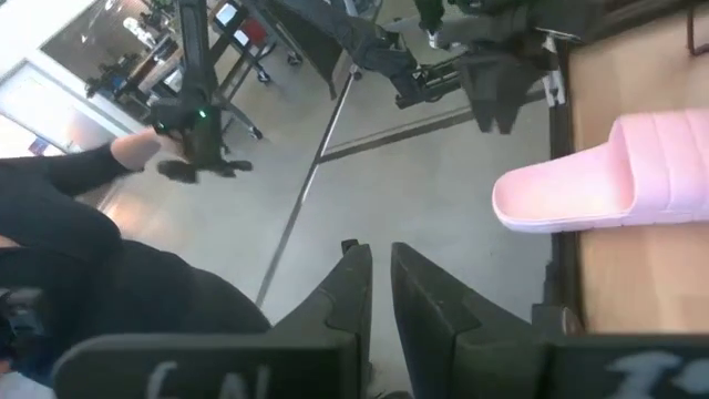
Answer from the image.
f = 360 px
left/right distance from the fingertips to the pink slide

Roughly 25.8 cm to the right for the pink slide.

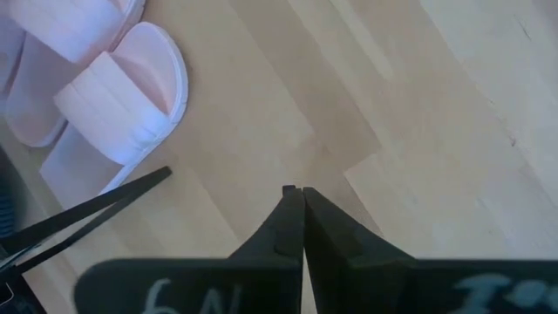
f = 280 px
left/right distance from the fingertips to the pale pink slide at (x=120, y=104)

Roughly 16.8 cm to the left for the pale pink slide at (x=120, y=104).

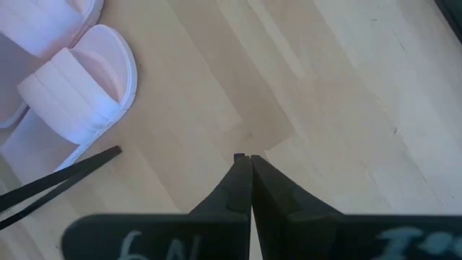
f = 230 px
left/right distance from the fingertips to the pale pink slide at (x=44, y=24)

Roughly 21.9 cm to the left for the pale pink slide at (x=44, y=24).

